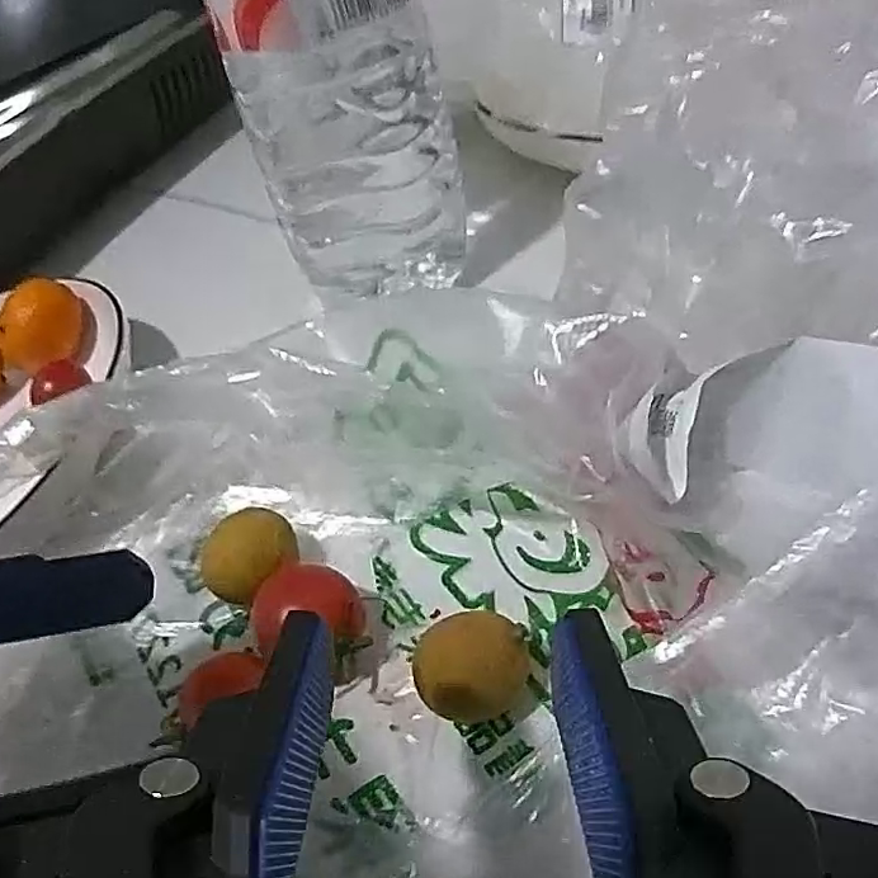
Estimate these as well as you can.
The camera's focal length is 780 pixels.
Carrying the printed plastic bag at pixel <855, 136> to the brown kiwi-like fruit at pixel <467, 657> means a horizontal move to the left in the frame.
The answer for where the printed plastic bag at pixel <855, 136> is vertically in the image relative to the brown kiwi-like fruit at pixel <467, 657> is up.
